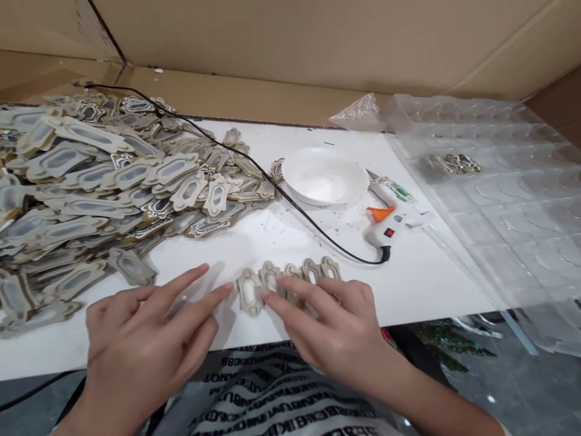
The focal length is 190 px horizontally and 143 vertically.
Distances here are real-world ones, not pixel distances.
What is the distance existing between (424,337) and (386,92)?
1167 millimetres

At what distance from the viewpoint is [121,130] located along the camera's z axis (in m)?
0.177

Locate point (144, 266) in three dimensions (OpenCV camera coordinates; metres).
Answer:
(-0.150, 0.067, 0.190)

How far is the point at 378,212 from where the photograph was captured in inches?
10.88

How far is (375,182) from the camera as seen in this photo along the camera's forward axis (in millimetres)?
291

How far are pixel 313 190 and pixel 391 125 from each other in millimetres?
275

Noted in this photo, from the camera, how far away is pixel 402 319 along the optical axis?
0.742ft

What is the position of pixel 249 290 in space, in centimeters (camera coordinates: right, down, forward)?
(-4.5, 10.5, 20.7)

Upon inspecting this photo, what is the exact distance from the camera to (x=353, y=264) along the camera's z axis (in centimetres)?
24.7

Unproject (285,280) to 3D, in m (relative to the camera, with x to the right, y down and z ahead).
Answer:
(-0.005, 0.076, 0.177)

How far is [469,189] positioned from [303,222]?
0.292 m

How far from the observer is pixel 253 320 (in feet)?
0.640

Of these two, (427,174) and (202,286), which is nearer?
(202,286)

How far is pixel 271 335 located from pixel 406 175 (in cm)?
37.3

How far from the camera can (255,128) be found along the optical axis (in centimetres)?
32.6

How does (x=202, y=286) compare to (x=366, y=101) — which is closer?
(x=202, y=286)

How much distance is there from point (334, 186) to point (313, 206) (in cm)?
4.9

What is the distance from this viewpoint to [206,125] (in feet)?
1.014

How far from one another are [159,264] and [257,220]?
0.410 ft

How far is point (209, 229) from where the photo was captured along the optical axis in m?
0.215
